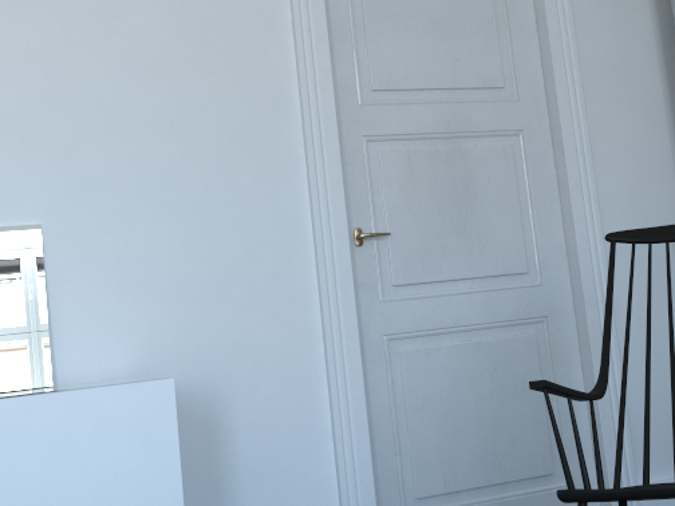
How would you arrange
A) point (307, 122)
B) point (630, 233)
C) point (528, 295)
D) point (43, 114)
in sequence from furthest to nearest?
1. point (528, 295)
2. point (307, 122)
3. point (43, 114)
4. point (630, 233)

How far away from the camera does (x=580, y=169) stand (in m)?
4.50

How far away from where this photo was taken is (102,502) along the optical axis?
3.23m

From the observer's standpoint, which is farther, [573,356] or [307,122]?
[573,356]

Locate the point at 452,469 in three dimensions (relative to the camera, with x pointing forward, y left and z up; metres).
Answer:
(4.27, -0.41, -0.76)

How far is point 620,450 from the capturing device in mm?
3079

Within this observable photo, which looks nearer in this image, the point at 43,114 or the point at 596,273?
the point at 43,114

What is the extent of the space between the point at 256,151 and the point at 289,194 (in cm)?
19

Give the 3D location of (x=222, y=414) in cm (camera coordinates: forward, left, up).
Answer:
(394, 37, -52)

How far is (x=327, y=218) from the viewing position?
4.10m

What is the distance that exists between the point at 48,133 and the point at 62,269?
0.44 meters

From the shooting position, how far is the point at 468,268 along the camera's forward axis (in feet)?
14.3

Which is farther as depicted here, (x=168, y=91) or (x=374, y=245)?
(x=374, y=245)

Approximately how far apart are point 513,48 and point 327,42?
816 millimetres

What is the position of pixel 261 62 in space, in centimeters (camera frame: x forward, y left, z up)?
(410, 26, 67)

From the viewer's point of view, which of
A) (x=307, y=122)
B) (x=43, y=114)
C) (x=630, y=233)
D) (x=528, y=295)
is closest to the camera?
(x=630, y=233)

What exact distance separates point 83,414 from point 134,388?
0.48 ft

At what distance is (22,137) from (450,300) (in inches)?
63.3

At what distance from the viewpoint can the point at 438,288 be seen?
4.32 metres

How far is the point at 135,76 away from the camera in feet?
12.9

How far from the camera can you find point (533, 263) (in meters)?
4.48

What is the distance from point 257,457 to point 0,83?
57.6 inches

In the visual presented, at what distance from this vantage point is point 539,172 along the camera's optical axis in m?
4.52
